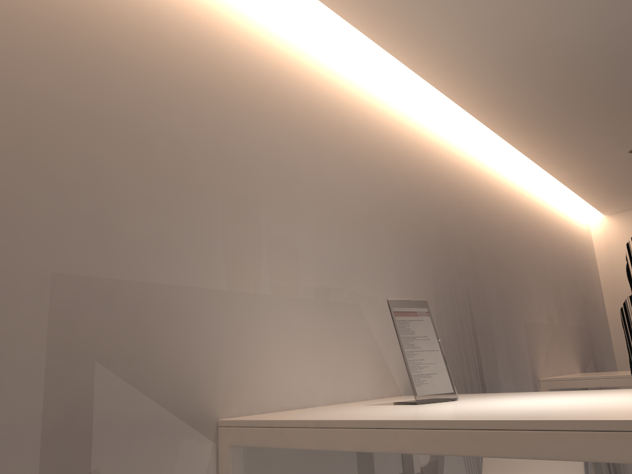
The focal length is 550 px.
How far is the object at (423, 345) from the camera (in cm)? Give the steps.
Edge pixels: (419, 299), (426, 403)
Actual size ≈ 33.4 cm
Apparent size = √((426 − 419)² + (403 − 299)²) = 104 px
Distance = focal length × actual size ÷ apparent size = 550 × 33.4 ÷ 104 = 176.6 cm
